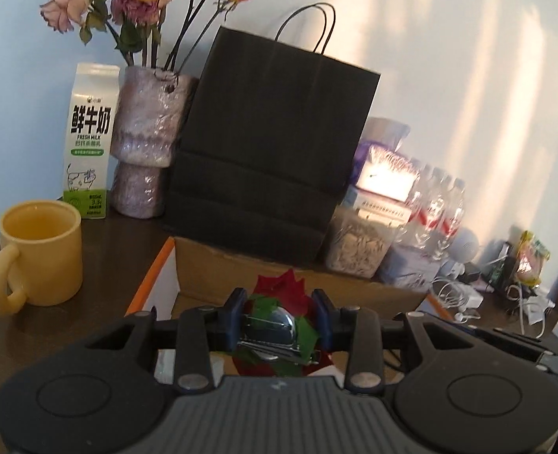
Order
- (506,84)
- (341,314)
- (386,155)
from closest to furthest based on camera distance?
(341,314) < (386,155) < (506,84)

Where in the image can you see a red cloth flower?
(279,287)

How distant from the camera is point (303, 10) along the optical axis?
1.355 ft

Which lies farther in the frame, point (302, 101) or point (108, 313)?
point (302, 101)

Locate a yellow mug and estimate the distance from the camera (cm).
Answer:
(40, 254), 19.7 cm

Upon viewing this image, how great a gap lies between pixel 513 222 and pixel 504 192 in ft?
0.370

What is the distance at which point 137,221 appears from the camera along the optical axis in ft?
1.460

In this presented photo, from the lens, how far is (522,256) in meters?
0.631

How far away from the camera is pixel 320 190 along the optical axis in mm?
442

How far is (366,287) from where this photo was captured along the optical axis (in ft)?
1.097

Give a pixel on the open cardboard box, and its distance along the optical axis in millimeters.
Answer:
(219, 268), 309 millimeters

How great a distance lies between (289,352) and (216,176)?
0.353 metres

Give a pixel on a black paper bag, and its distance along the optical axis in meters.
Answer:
(270, 161), 0.428 meters

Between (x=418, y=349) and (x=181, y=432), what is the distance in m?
0.064

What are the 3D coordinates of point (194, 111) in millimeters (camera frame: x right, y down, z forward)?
(-124, -169, 395)

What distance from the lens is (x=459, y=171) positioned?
567mm

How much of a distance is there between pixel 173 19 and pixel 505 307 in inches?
37.70

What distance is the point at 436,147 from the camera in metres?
0.545

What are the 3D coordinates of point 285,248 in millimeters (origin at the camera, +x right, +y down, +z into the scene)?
(10, 35, 476)

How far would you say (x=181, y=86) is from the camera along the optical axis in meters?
0.382

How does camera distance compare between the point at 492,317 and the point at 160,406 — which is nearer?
the point at 160,406

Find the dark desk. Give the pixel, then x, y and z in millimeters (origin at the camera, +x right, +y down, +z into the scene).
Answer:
[97, 275], at (-214, 58, 296)

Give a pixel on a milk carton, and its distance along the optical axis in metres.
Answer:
[88,141], 0.344 metres
